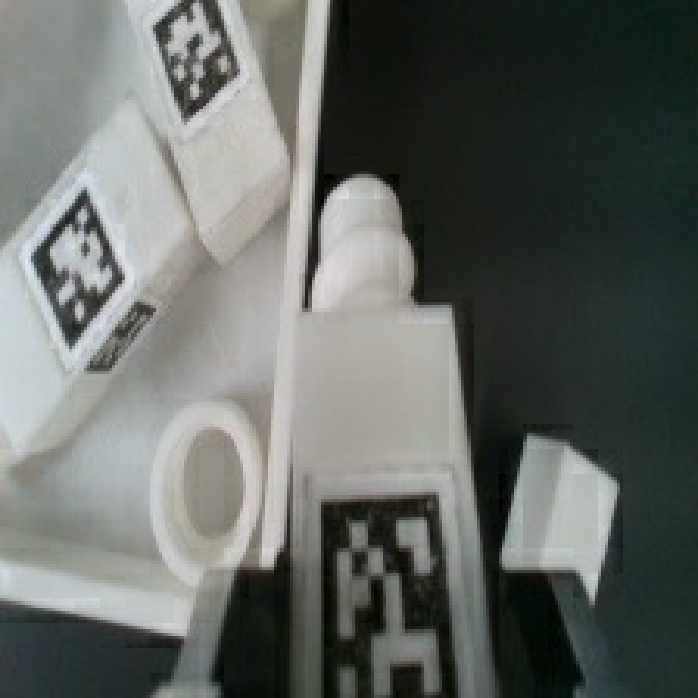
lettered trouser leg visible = false
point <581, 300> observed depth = 19.7 cm
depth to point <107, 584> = 15.1 cm
